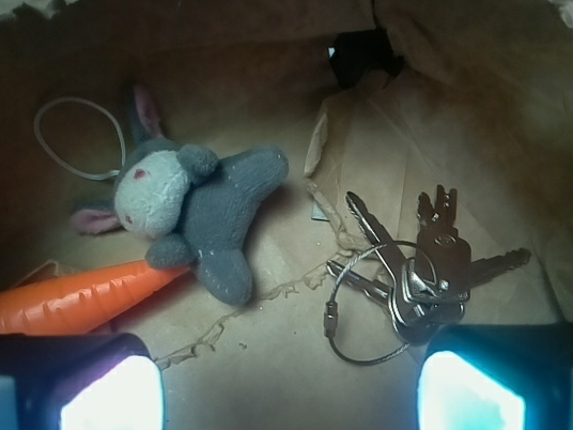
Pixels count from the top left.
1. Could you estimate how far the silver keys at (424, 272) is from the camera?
14.3 cm
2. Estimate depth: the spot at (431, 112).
15.5 cm
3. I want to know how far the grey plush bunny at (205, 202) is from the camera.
12.5 cm
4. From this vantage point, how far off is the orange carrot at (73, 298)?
11.7 cm
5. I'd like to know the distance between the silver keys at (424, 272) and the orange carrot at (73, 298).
13.4 cm
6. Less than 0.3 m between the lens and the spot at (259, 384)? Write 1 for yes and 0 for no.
1
